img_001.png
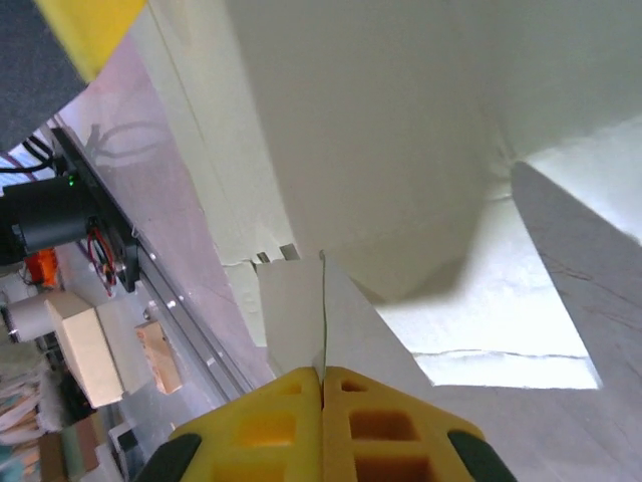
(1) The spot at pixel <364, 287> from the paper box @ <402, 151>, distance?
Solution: 2 in
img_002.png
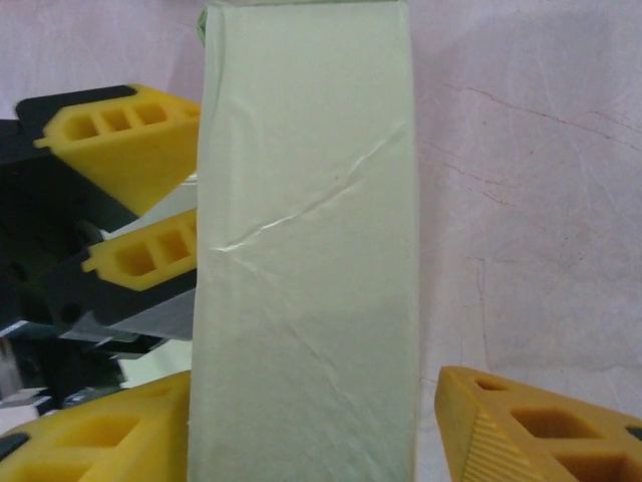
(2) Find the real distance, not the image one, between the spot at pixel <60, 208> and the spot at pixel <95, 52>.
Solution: 6 in
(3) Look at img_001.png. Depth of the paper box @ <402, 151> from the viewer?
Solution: 4 in
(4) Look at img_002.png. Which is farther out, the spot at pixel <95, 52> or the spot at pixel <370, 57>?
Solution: The spot at pixel <95, 52>
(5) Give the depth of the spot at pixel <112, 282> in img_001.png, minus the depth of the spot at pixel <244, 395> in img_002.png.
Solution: 12 in
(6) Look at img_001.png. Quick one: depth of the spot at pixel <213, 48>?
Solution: 6 in
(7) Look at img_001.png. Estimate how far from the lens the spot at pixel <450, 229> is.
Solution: 4 in
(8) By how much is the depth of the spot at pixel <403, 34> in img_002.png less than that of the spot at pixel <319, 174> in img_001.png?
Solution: 2 in
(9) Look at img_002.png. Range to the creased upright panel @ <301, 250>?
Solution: 3 in
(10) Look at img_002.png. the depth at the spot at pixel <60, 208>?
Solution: 6 in
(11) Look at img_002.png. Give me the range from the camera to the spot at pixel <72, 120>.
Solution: 5 in
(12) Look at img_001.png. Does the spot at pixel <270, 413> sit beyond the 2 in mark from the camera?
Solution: Yes
